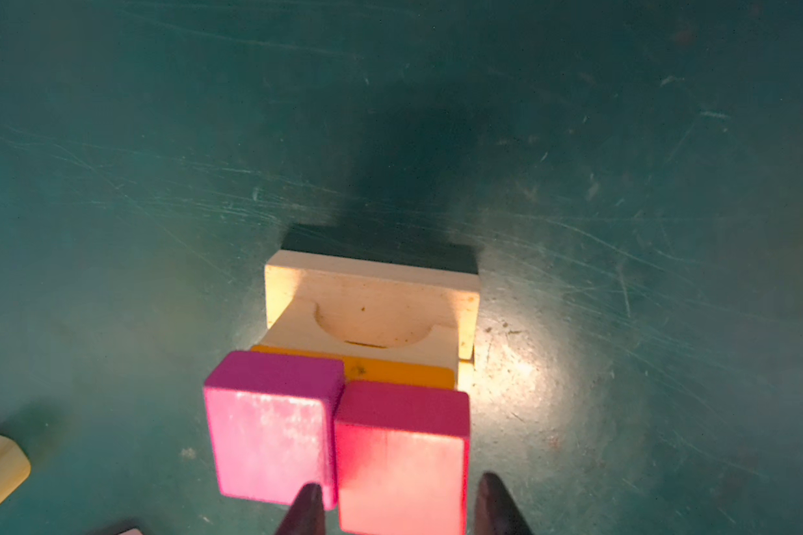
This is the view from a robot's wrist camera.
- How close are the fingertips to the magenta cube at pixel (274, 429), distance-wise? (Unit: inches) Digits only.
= 1.1
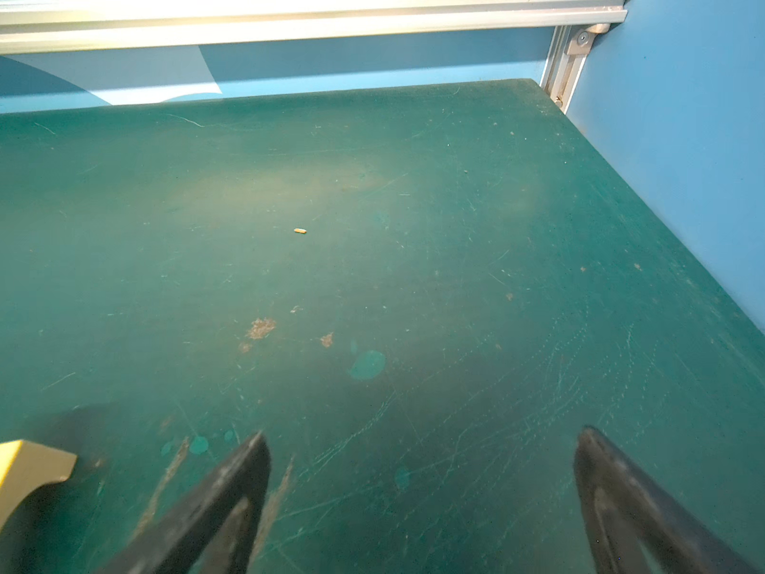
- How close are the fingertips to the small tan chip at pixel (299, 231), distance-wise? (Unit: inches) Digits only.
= 7.1
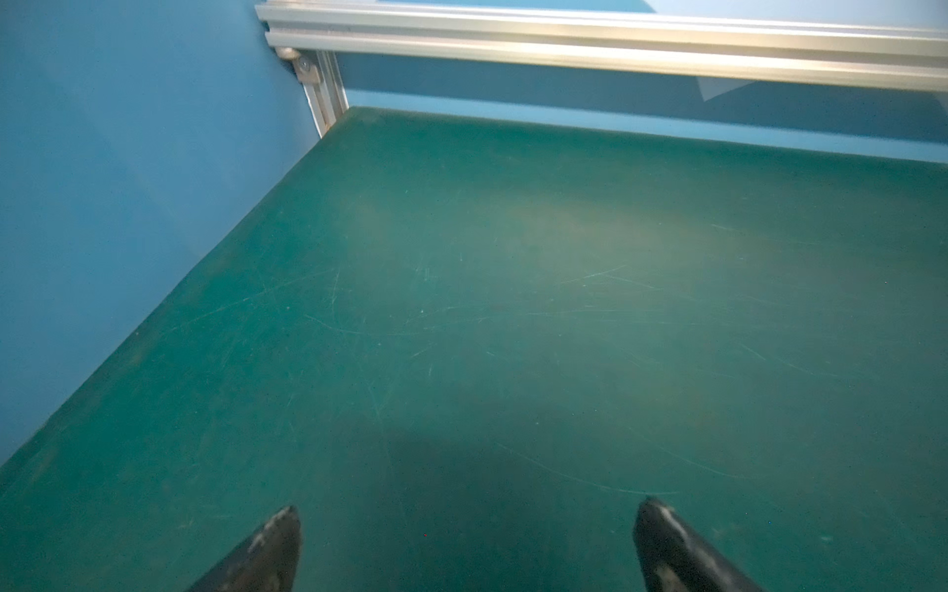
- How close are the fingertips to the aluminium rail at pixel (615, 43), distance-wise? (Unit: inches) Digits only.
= 13.0
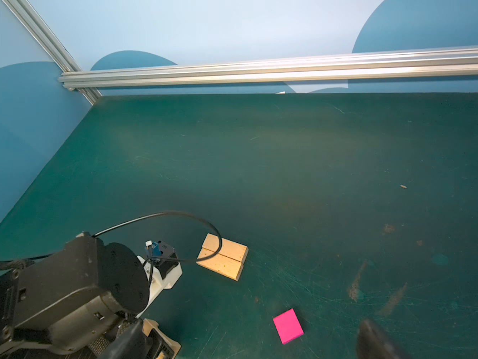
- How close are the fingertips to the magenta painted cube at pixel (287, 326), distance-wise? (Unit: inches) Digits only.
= 9.9
